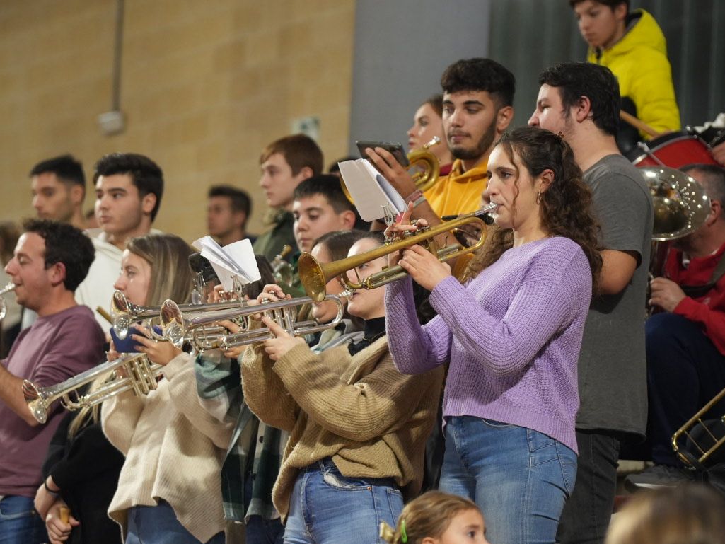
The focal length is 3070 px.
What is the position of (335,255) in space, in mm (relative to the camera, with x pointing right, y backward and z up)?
(-71, -8134, 45)

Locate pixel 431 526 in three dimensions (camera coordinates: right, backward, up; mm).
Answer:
(147, -6558, -544)

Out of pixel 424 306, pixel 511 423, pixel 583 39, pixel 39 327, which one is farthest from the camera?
pixel 583 39

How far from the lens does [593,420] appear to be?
23.8 ft

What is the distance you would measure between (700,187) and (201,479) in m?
2.51

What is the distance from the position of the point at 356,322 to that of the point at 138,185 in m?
3.10

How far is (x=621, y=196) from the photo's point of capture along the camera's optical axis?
24.8 ft

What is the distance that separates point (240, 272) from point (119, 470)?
5.78ft

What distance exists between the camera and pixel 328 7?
20.0 metres

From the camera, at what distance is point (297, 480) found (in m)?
7.70

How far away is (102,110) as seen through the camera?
23.2m

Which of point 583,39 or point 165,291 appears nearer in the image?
point 165,291

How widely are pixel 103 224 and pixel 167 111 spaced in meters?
10.8

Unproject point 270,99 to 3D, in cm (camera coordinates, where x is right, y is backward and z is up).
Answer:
(-62, -2061, 116)

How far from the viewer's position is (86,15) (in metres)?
23.7

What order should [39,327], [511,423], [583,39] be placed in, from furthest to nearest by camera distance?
1. [583,39]
2. [39,327]
3. [511,423]

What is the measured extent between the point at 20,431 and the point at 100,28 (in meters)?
13.6

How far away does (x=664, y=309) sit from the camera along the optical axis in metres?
10.3

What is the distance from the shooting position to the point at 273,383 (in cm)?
783

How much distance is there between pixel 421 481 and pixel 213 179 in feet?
43.9

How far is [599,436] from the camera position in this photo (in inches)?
288

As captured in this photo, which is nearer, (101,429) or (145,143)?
(101,429)

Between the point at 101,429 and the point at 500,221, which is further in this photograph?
the point at 101,429
